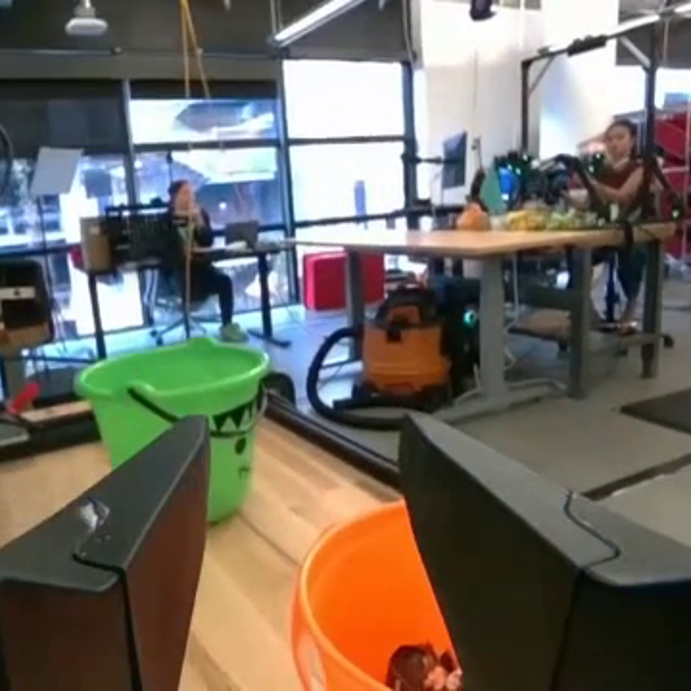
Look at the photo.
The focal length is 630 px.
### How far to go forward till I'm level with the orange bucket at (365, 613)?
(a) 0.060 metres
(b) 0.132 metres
b

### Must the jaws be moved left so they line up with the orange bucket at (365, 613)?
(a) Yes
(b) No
b

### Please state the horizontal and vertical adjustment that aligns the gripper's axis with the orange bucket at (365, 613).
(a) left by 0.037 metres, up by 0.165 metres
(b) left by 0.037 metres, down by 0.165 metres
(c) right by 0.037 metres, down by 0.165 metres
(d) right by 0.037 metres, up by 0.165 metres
c

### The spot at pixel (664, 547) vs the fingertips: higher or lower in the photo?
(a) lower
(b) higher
a

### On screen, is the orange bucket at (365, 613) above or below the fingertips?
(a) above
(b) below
b

